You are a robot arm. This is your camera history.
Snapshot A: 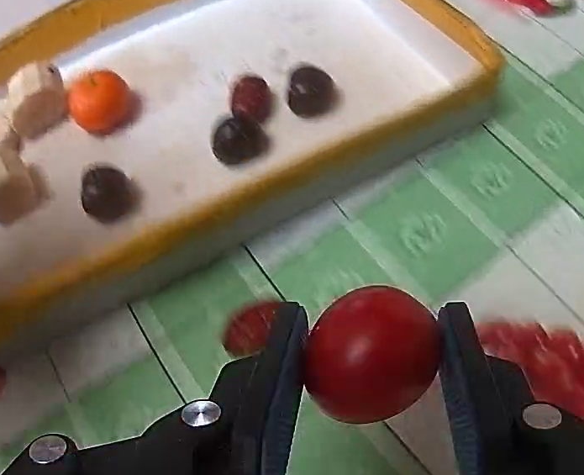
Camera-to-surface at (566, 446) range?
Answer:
Approx. 6.2 centimetres.
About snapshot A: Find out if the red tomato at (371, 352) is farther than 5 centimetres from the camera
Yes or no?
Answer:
Yes.
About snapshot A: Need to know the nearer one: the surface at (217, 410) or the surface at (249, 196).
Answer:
The surface at (217, 410).
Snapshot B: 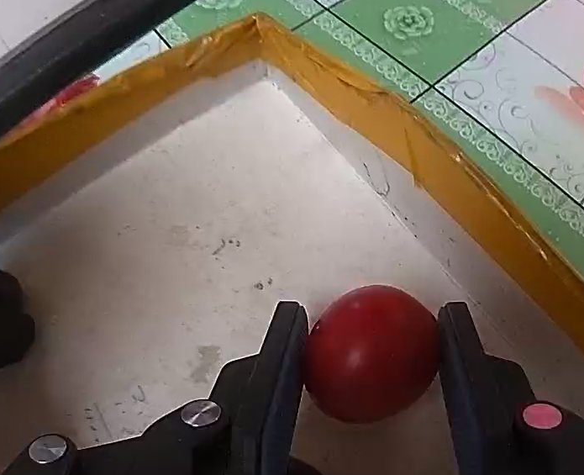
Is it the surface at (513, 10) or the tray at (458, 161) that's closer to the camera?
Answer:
The tray at (458, 161).
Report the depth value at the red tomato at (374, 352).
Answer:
Approx. 10.1 centimetres.
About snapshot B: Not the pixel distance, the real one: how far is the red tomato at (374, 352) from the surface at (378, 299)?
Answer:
Approx. 1.2 centimetres.
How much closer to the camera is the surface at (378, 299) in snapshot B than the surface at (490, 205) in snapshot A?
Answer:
12.8 centimetres.
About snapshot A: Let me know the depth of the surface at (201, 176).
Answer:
Approx. 25.4 centimetres.
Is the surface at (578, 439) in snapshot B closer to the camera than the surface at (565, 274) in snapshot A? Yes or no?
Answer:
Yes.
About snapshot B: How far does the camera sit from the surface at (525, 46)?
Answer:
Approx. 18.1 centimetres.
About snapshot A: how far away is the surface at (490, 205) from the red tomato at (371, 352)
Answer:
Approx. 16.1 centimetres.
